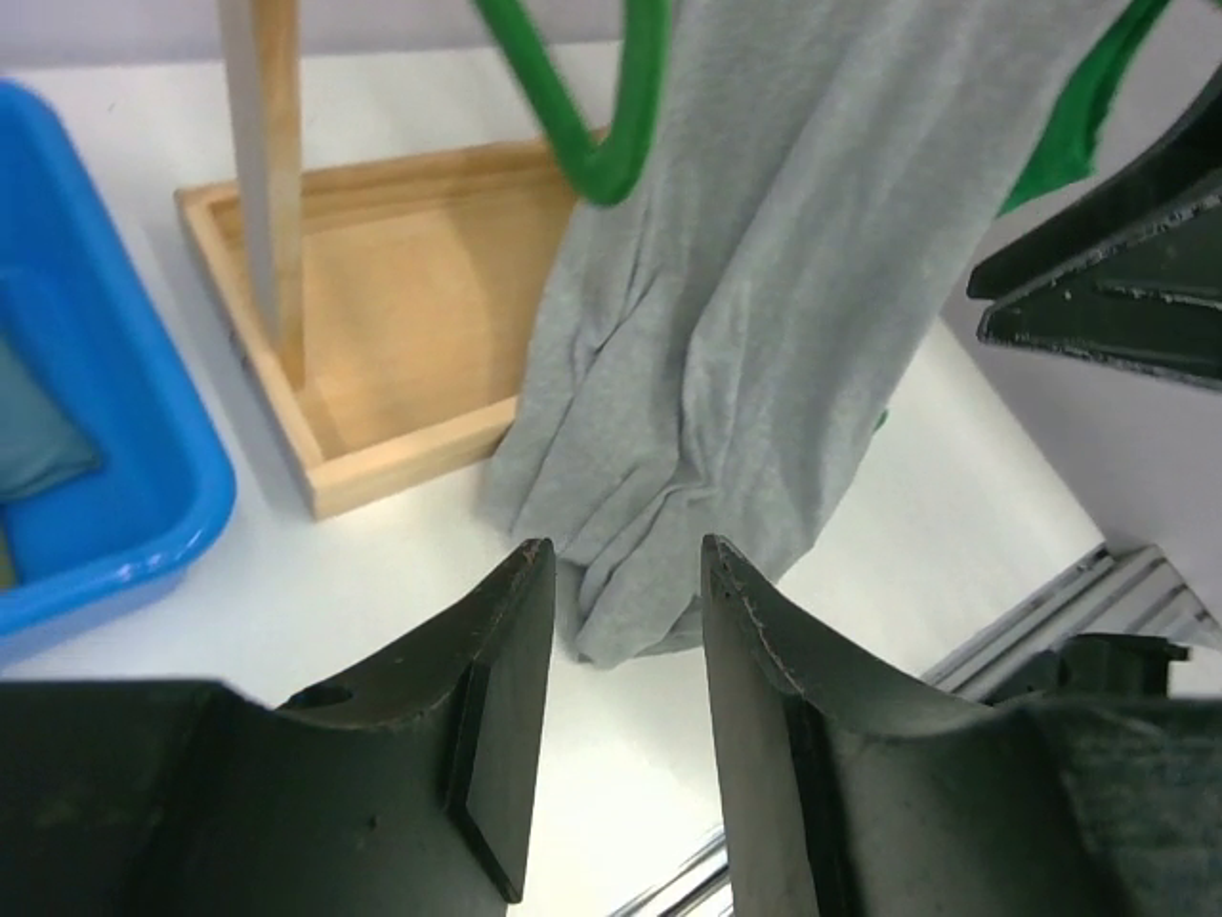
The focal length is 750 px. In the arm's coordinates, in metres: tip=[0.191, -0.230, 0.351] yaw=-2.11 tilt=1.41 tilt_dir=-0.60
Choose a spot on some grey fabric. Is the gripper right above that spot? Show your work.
Grey fabric: pixel (736, 316)
Where the gripper would land: (427, 773)
Offset right in the image ≈ 0.157 m
Offset up in the image ≈ 0.285 m
Image right, in the arm's axes = (cos(yaw), sin(yaw)) = (cos(-2.11), sin(-2.11)) = (-0.513, -0.858)
Image up, in the arm's axes = (-sin(yaw), cos(yaw)) = (0.858, -0.513)
Move = offset right × image right + offset up × image up = 0.157 × (-0.513, -0.858) + 0.285 × (0.858, -0.513) = (0.164, -0.281) m
Target = tip + move = (0.191, -0.230) + (0.164, -0.281) = (0.355, -0.511) m
Length of the move = √(0.164² + (-0.281)²) = 0.325 m
Lined up (within 0.02 m)? 0.325 ≥ 0.02, so no
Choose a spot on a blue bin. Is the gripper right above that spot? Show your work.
Blue bin: pixel (111, 535)
Where the gripper would land: (427, 773)
Offset right in the image ≈ -0.196 m
Offset up in the image ≈ 0.115 m
Image right, in the arm's axes = (cos(yaw), sin(yaw)) = (cos(-2.11), sin(-2.11)) = (-0.513, -0.858)
Image up, in the arm's axes = (-sin(yaw), cos(yaw)) = (0.858, -0.513)
Move = offset right × image right + offset up × image up = -0.196 × (-0.513, -0.858) + 0.115 × (0.858, -0.513) = (0.199, 0.109) m
Target = tip + move = (0.191, -0.230) + (0.199, 0.109) = (0.390, -0.121) m
Length of the move = √(0.199² + 0.109²) = 0.227 m
Lined up (within 0.02 m)? 0.227 ≥ 0.02, so no
